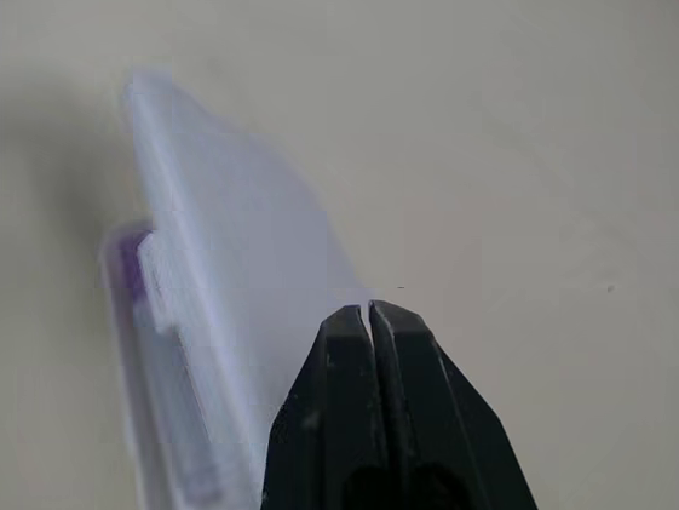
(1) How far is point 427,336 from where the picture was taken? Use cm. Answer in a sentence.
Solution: Looking through the camera, point 427,336 is about 7.6 cm away.
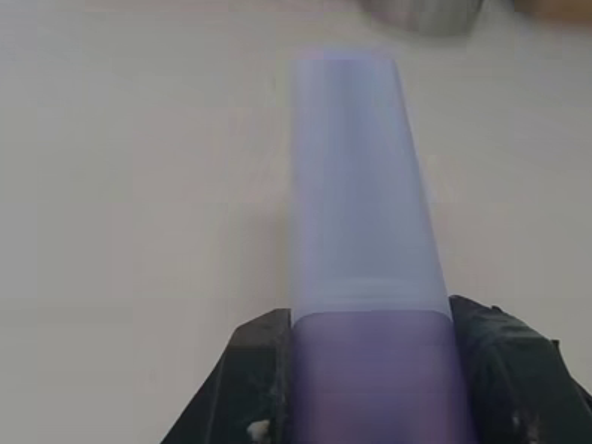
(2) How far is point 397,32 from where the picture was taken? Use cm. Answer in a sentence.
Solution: Looking through the camera, point 397,32 is about 34.0 cm away.
